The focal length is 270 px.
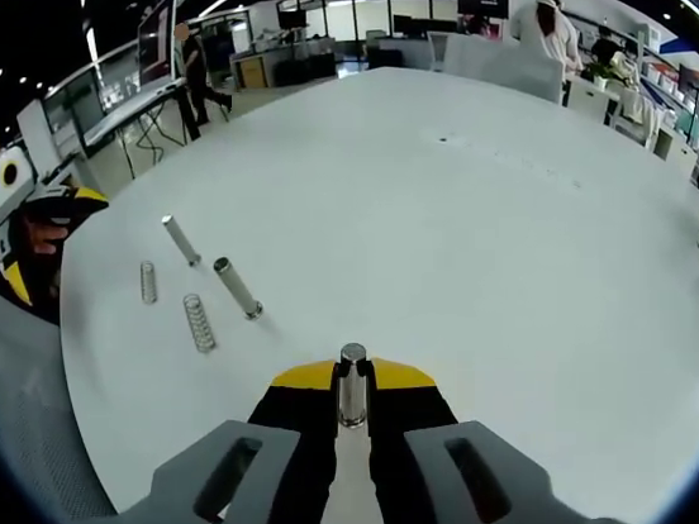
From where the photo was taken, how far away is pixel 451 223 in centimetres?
23.9

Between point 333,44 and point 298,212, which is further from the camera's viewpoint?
point 333,44

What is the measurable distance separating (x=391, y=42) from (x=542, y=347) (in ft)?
16.061

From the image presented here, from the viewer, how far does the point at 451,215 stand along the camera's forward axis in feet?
0.806

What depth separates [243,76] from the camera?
3.772 m

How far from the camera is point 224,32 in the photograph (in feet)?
11.013

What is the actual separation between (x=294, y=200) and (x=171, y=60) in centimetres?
49.8

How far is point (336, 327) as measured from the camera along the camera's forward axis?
183 mm

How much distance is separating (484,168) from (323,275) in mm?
249

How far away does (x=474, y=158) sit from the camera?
31.7cm

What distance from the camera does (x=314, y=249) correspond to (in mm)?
233

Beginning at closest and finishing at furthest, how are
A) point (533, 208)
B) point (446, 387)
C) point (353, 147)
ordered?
point (446, 387) → point (533, 208) → point (353, 147)

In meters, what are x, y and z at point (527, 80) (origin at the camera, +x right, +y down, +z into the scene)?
(0.631, -0.619, 0.619)

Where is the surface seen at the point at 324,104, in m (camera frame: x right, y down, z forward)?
(-0.055, -0.356, 0.532)

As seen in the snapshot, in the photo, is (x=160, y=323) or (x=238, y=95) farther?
(x=238, y=95)

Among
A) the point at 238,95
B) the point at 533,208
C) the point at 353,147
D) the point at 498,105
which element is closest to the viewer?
the point at 533,208

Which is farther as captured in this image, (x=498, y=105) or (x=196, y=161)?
(x=498, y=105)

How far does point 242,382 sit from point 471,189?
289mm

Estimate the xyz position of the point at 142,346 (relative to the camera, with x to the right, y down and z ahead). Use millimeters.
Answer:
(-181, 78, 176)

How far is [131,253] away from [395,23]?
17.813 ft

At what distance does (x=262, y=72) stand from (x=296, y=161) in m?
4.975

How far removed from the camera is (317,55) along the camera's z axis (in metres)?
3.877

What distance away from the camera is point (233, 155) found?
39.9 cm
